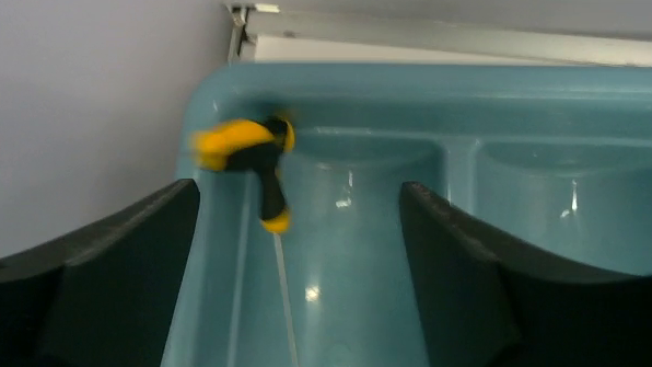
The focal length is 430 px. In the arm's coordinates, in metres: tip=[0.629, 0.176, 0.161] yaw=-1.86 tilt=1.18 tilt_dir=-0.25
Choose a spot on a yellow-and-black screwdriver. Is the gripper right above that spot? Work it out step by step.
Yellow-and-black screwdriver: at (241, 151)
Where the gripper would land: (320, 221)
Error right in the picture: about -0.030 m
Error up in the picture: about 0.023 m
Picture right, in the arm's axes = (cos(yaw), sin(yaw)) = (cos(-1.86), sin(-1.86)) = (-0.285, -0.958)
Picture up, in the arm's axes = (-sin(yaw), cos(yaw)) = (0.958, -0.285)
Move = error right * picture right + error up * picture up = -0.030 * (-0.285, -0.958) + 0.023 * (0.958, -0.285) = (0.031, 0.022) m
Target = tip + move = (0.629, 0.176) + (0.031, 0.022) = (0.660, 0.198) m
Distance to move = sqrt(0.031^2 + 0.022^2) = 0.038 m
Lined up (within 0.02 m)? 0.038 >= 0.02, so no
